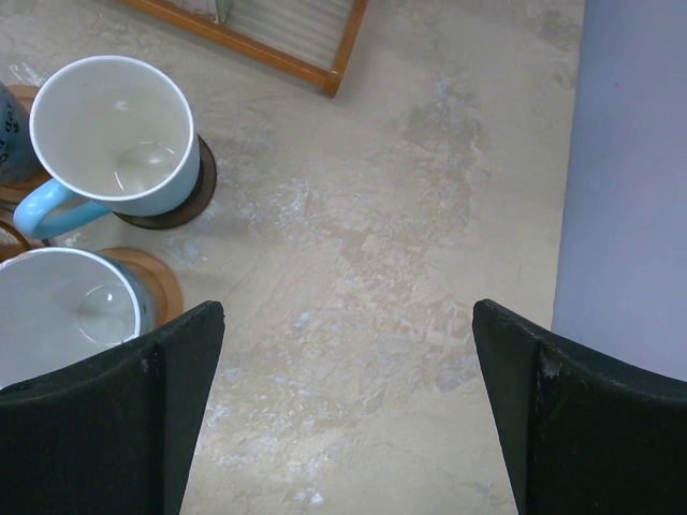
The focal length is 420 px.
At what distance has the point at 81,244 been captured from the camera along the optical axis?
31.9 centimetres

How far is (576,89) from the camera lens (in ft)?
1.487

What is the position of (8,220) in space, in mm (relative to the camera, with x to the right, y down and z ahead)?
(-247, -31, 300)

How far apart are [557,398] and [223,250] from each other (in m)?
0.299

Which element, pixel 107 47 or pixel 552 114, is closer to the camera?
pixel 107 47

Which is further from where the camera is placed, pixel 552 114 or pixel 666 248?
pixel 552 114

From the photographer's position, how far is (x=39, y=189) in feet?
0.738

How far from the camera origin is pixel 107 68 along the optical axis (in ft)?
0.774

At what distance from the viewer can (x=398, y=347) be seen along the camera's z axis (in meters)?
0.377

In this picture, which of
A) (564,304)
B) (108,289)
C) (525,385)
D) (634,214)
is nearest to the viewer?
(525,385)

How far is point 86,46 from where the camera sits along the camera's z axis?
0.330 metres

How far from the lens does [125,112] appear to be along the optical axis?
27.6 centimetres

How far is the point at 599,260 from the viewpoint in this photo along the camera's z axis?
404 mm

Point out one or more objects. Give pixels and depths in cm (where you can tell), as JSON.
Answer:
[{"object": "pale blue cup", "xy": [113, 129], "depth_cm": 28.6}, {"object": "dark coaster", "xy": [202, 185]}, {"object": "light brown coaster", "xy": [163, 281], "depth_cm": 32.7}]

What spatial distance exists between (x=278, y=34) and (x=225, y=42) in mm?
57

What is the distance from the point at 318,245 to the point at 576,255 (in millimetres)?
264

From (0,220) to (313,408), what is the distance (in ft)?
0.899

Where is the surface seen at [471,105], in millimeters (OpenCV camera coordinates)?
(119, -155, 414)
